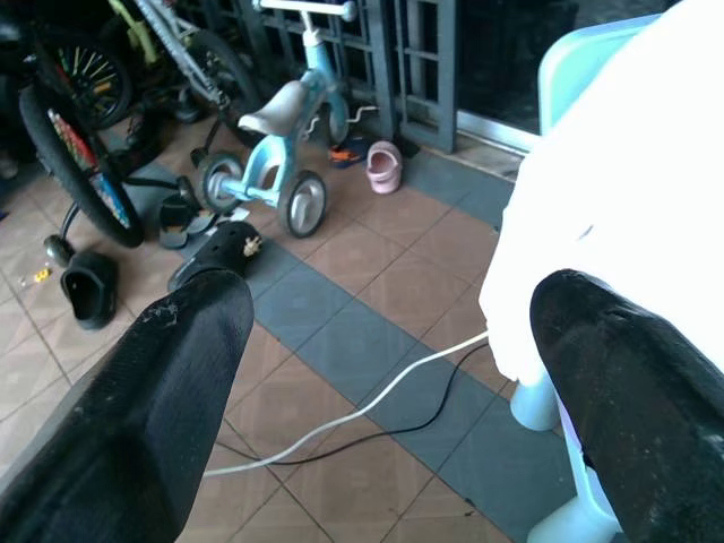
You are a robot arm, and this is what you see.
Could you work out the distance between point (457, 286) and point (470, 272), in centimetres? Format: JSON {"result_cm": 4.8}
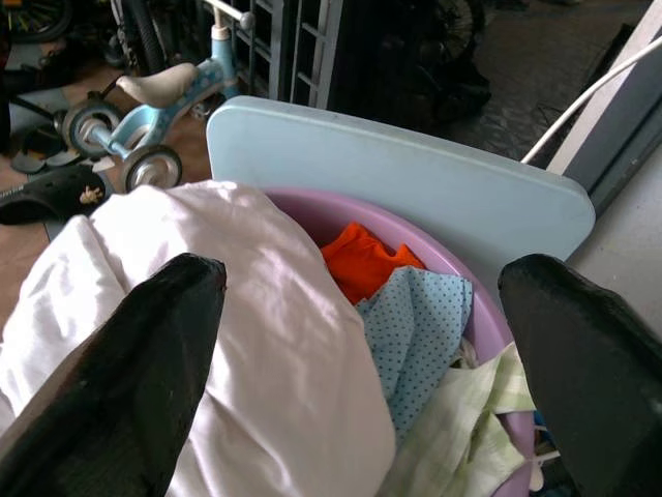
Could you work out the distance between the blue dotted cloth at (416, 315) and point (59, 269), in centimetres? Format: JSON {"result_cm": 26.0}
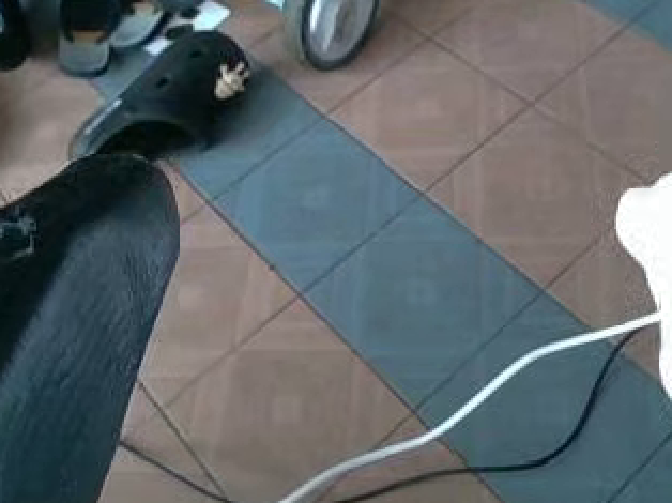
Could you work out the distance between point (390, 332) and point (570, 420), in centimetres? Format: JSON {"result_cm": 20.3}
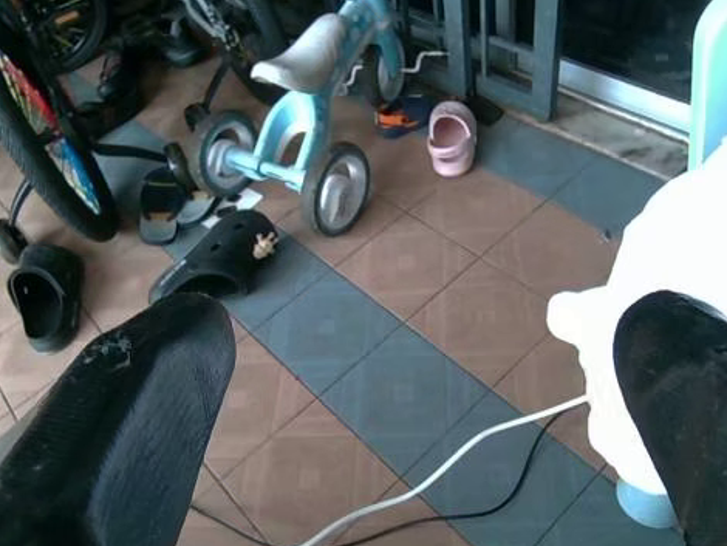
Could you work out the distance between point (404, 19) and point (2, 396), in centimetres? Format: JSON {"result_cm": 103.5}
